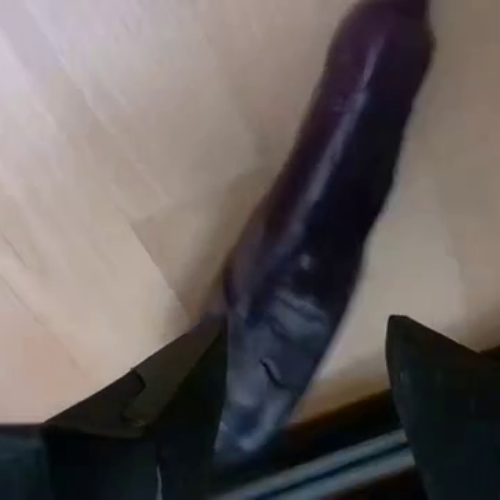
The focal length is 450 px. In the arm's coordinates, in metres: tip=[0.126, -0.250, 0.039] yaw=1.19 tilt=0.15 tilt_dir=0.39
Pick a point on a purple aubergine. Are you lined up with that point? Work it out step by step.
Purple aubergine: pixel (336, 195)
Going straight down, the gripper lands at: (299, 293)
Error right in the picture ≈ 0.009 m
Error up in the picture ≈ 0.027 m
Picture right, in the arm's axes = (cos(yaw), sin(yaw)) = (cos(1.19), sin(1.19)) = (0.372, 0.928)
Picture up, in the arm's axes = (-sin(yaw), cos(yaw)) = (-0.928, 0.372)
Move = error right * picture right + error up * picture up = 0.009 * (0.372, 0.928) + 0.027 * (-0.928, 0.372) = (-0.022, 0.018) m
New position = tip + move = (0.126, -0.250) + (-0.022, 0.018) = (0.104, -0.232) m
Distance to move = sqrt((-0.022)^2 + 0.018^2) = 0.028 m
Lined up (within 0.02 m)? 0.028 >= 0.02, so no
